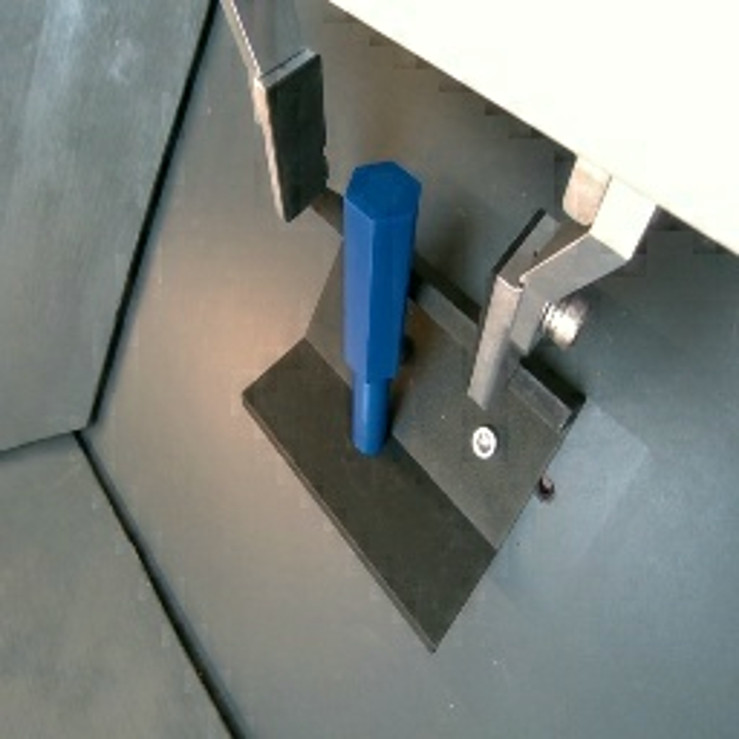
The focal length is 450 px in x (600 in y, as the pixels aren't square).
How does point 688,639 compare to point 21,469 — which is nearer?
point 688,639

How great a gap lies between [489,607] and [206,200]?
23.6 cm

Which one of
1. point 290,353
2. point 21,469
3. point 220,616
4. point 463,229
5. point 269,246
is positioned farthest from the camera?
point 21,469

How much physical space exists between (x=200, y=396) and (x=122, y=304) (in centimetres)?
9.8

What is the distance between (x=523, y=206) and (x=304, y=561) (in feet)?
0.56

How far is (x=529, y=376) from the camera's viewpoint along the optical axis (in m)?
0.14

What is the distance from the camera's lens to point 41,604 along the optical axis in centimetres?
29.8

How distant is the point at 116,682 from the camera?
27.7 centimetres

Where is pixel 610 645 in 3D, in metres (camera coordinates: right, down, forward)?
(0.094, 0.078, 0.169)

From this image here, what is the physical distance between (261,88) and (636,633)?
0.630ft

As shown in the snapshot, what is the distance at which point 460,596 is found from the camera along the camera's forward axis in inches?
6.85

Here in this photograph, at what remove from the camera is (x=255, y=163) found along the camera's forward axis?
26.1cm

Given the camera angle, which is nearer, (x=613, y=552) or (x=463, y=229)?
(x=613, y=552)

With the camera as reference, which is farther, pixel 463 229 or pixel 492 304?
pixel 463 229

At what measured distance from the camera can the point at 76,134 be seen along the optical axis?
28.2 centimetres

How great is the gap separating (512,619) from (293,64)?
0.585ft

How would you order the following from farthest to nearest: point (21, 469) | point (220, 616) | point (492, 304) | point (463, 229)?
point (21, 469) > point (220, 616) > point (463, 229) > point (492, 304)

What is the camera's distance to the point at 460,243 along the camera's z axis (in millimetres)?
198

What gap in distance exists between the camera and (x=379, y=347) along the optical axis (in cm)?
15.4

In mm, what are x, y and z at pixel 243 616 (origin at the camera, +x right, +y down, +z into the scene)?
(-70, 111, 268)

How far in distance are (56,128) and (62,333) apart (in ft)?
0.34

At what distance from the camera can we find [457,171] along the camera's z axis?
0.20 m

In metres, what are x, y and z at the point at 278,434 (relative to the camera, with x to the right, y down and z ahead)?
(-0.038, 0.022, 0.204)
